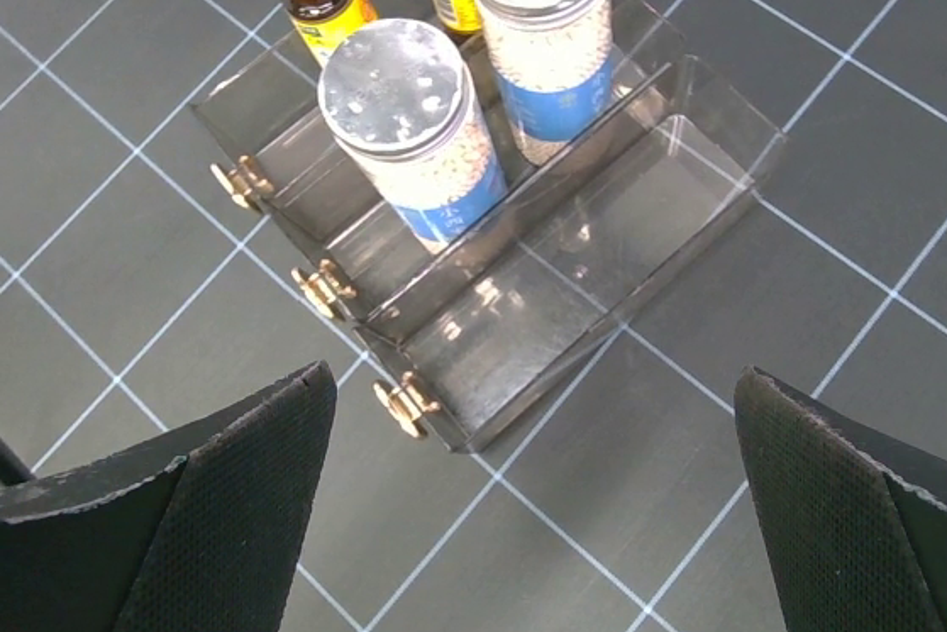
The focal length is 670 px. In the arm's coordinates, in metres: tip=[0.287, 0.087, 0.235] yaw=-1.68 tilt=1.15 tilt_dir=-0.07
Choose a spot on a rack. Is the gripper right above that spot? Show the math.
Rack: at (686, 178)
Going straight down, the gripper lands at: (570, 446)
Gap right in the image: about 0.070 m
Gap up in the image: about 0.154 m
Image right, in the arm's axes = (cos(yaw), sin(yaw)) = (cos(-1.68), sin(-1.68)) = (-0.109, -0.994)
Image up, in the arm's axes = (-sin(yaw), cos(yaw)) = (0.994, -0.109)
Move = gap right * image right + gap up * image up = 0.070 * (-0.109, -0.994) + 0.154 * (0.994, -0.109) = (0.145, -0.086) m
Goal = tip + move = (0.287, 0.087) + (0.145, -0.086) = (0.432, 0.001) m
Length of the move = sqrt(0.145^2 + (-0.086)^2) = 0.169 m
Lined up (within 0.02 m)? 0.169 >= 0.02, so no
